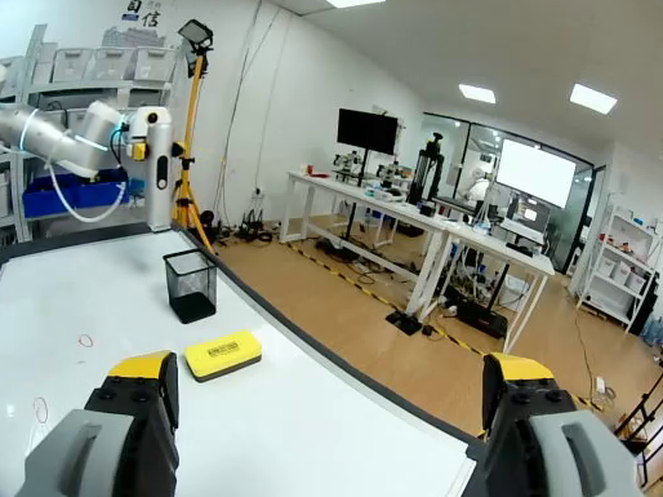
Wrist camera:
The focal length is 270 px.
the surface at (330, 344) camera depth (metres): 1.6
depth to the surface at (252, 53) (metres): 2.2
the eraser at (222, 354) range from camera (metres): 0.3
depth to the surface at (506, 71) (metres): 2.4
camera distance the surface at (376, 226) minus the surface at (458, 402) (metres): 2.9
